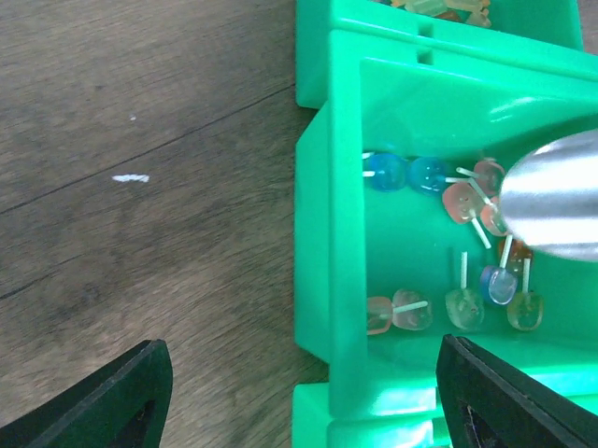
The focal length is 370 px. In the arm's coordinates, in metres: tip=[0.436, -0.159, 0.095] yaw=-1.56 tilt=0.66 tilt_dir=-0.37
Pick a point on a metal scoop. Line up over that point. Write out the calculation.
Metal scoop: pixel (548, 191)
Going straight down, the gripper lands at: (255, 328)
Offset right in the picture ≈ 0.121 m
Offset up in the picture ≈ 0.061 m
Picture right, in the arm's axes = (cos(yaw), sin(yaw)) = (cos(-1.56), sin(-1.56)) = (0.011, -1.000)
Picture up, in the arm's axes = (-sin(yaw), cos(yaw)) = (1.000, 0.011)
Move = offset right × picture right + offset up × picture up = 0.121 × (0.011, -1.000) + 0.061 × (1.000, 0.011) = (0.062, -0.120) m
Target = tip + move = (0.436, -0.159) + (0.062, -0.120) = (0.498, -0.279) m
Distance to move = √(0.062² + (-0.120)²) = 0.135 m
Lined up already (within 0.02 m)? 0.135 ≥ 0.02, so no
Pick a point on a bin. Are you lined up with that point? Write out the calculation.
Bin: pixel (451, 106)
Going straight down, the gripper lands at: (255, 328)
Offset right in the picture ≈ 0.070 m
Offset up in the picture ≈ 0.092 m
Picture right, in the arm's axes = (cos(yaw), sin(yaw)) = (cos(-1.56), sin(-1.56)) = (0.011, -1.000)
Picture up, in the arm's axes = (-sin(yaw), cos(yaw)) = (1.000, 0.011)
Move = offset right × picture right + offset up × picture up = 0.070 × (0.011, -1.000) + 0.092 × (1.000, 0.011) = (0.093, -0.069) m
Target = tip + move = (0.436, -0.159) + (0.093, -0.069) = (0.529, -0.228) m
Distance to move = √(0.093² + (-0.069)²) = 0.116 m
Lined up (within 0.02 m)? 0.116 ≥ 0.02, so no
